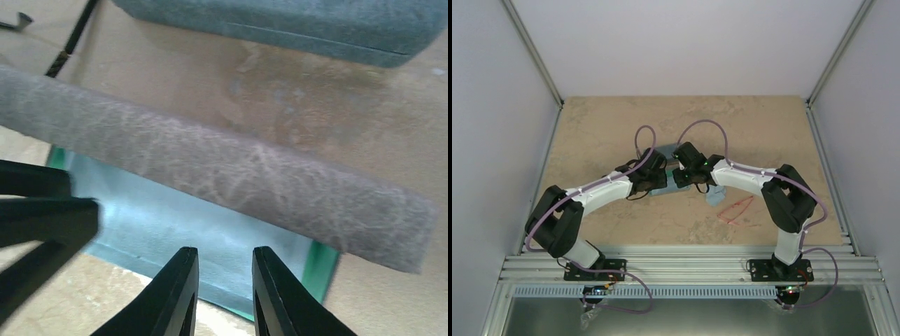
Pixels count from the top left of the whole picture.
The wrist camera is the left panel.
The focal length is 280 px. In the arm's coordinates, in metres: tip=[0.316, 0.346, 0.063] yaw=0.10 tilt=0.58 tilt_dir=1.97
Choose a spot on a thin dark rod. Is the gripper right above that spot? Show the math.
Thin dark rod: at (78, 30)
Spot straight below the gripper: (244, 238)
Offset right in the image ≈ -0.102 m
Offset up in the image ≈ 0.124 m
Image right, in the arm's axes = (cos(yaw), sin(yaw)) = (cos(0.10), sin(0.10)) = (0.995, 0.100)
Image up, in the arm's axes = (-sin(yaw), cos(yaw)) = (-0.100, 0.995)
Move = offset right × image right + offset up × image up = -0.102 × (0.995, 0.100) + 0.124 × (-0.100, 0.995) = (-0.114, 0.113) m
New position = tip + move = (0.316, 0.346) + (-0.114, 0.113) = (0.202, 0.459) m
Distance to move = √((-0.114)² + 0.113²) = 0.161 m
Lined up (within 0.02 m)? 0.161 ≥ 0.02, so no
